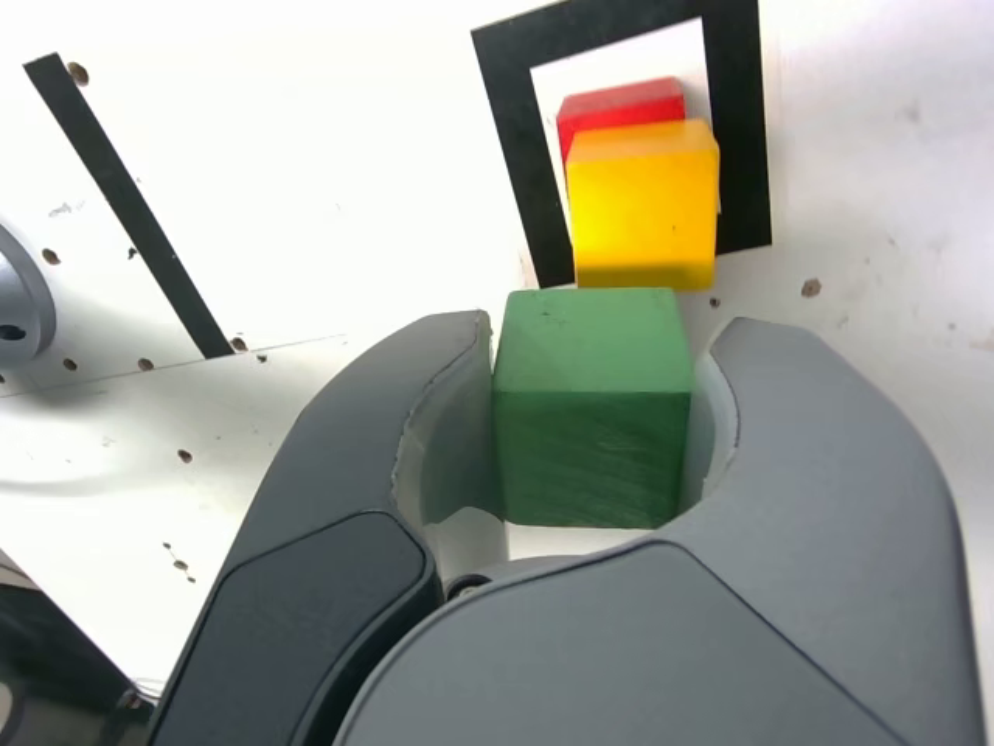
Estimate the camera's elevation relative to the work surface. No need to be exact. 25 centimeters
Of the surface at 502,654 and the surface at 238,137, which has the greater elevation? the surface at 502,654
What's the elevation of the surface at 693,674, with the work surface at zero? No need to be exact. 22 centimeters
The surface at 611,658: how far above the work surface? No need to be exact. 22 centimeters
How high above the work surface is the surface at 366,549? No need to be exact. 20 centimeters
